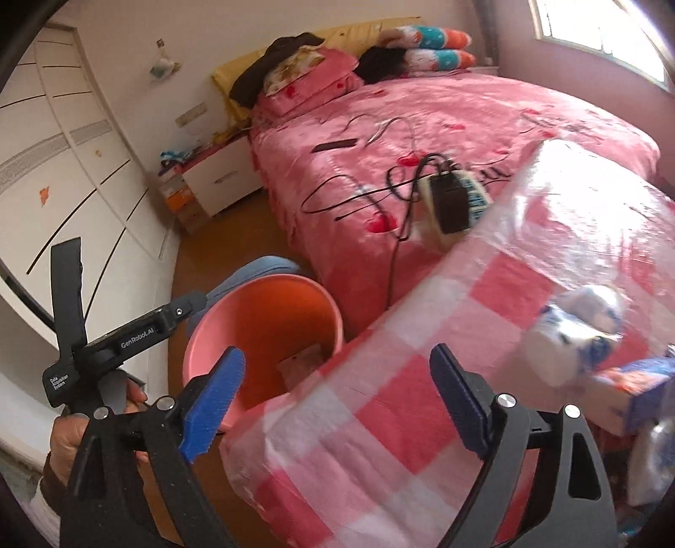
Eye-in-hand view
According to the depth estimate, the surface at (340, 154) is 647 millimetres from the camera.
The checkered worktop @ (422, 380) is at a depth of 145 millimetres.
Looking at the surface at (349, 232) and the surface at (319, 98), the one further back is the surface at (319, 98).
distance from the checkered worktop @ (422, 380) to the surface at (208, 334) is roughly 303 millimetres
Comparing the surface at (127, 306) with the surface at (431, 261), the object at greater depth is the surface at (127, 306).
